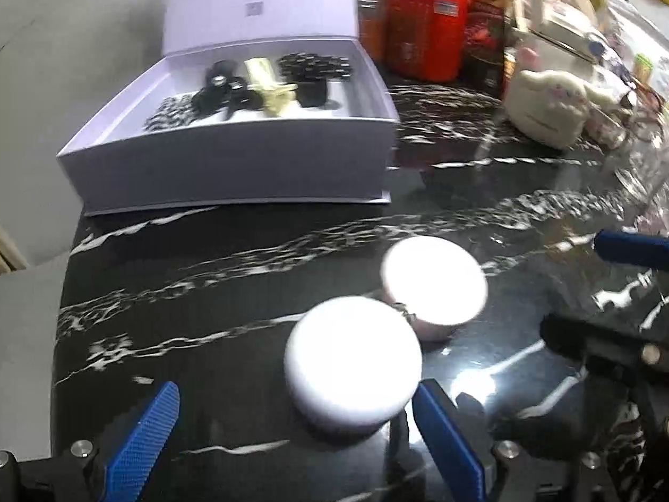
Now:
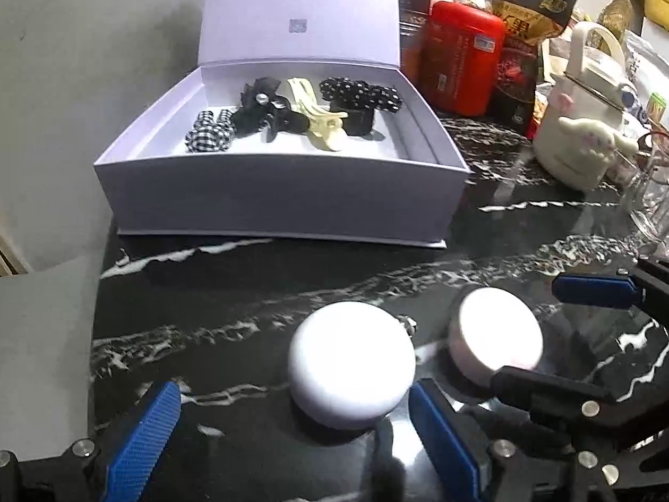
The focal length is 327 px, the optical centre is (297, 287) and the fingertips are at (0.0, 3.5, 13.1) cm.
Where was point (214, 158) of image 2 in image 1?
[165, 135]
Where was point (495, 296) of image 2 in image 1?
[429, 244]
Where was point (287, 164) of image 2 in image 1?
[229, 133]
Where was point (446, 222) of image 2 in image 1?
[383, 176]
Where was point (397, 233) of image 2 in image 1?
[337, 191]
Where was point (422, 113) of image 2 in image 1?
[368, 77]
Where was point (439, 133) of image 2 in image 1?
[379, 93]
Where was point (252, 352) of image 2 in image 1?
[187, 309]
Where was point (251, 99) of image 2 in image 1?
[210, 81]
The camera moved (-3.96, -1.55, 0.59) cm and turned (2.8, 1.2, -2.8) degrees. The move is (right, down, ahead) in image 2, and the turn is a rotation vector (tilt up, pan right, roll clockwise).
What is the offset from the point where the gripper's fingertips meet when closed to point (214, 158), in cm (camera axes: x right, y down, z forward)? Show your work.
Same point in image 1: (165, 135)
Lens distortion: too large to triangulate
Depth ≈ 16.4 cm
Right of the camera ≈ -4.5 cm
Down from the camera ≈ -7.0 cm
Offset = (right, down, depth) − fingertips = (-4.5, -7.0, 16.4) − (0.0, 3.5, 13.1) = (-4.5, -10.5, 3.3) cm
Would the fingertips close on that exact spot? no
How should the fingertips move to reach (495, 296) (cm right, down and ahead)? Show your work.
Same point in image 1: (429, 244)
Lens distortion: too large to triangulate
Depth ≈ 14.6 cm
Right of the camera ≈ 10.2 cm
Down from the camera ≈ 0.4 cm
Offset = (right, down, depth) − fingertips = (10.2, 0.4, 14.6) − (0.0, 3.5, 13.1) = (10.2, -3.1, 1.5) cm
Would the fingertips close on that exact spot? no
